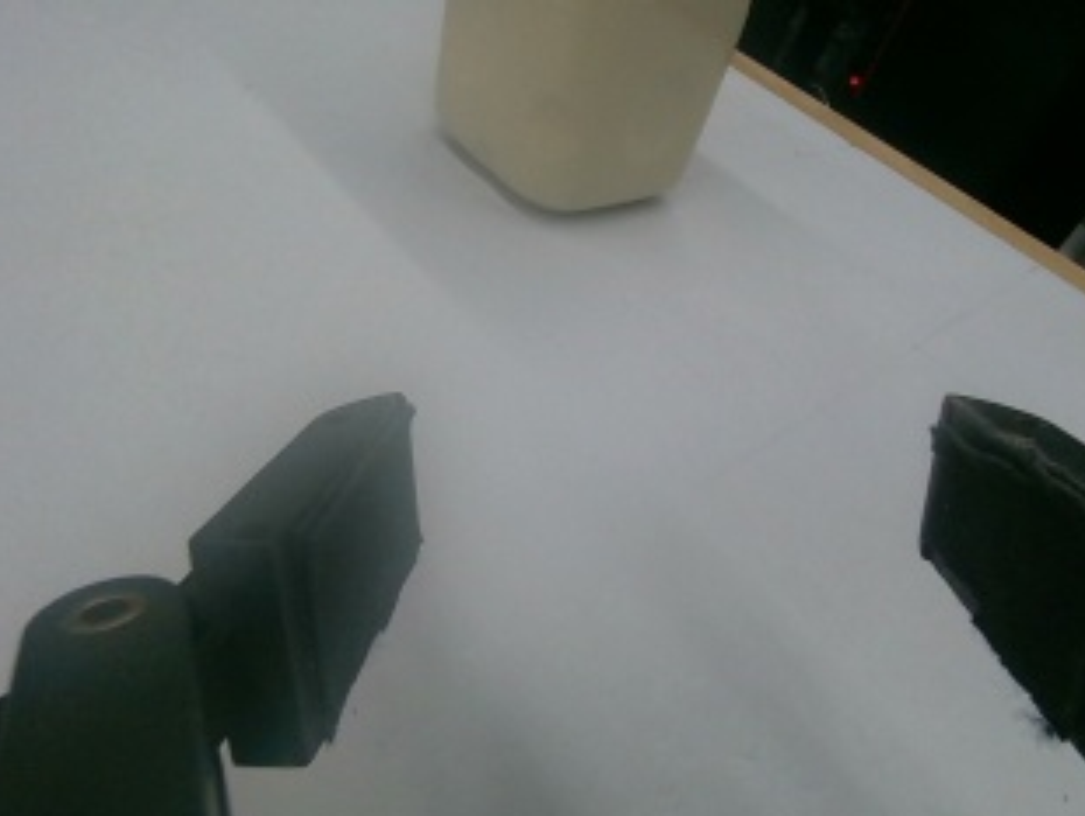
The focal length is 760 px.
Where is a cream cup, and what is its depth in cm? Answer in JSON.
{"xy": [582, 89], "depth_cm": 23.3}
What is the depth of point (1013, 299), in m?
0.343
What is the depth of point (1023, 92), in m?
1.426
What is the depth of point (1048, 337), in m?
0.324
